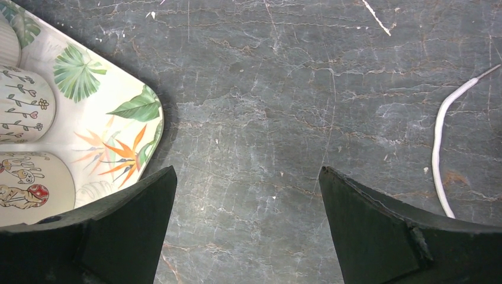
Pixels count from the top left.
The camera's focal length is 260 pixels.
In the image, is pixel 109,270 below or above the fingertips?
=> Below.
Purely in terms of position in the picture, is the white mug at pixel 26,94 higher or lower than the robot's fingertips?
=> Higher.
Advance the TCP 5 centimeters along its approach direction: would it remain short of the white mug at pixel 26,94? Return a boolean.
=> True
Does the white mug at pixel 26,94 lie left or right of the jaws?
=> Left.
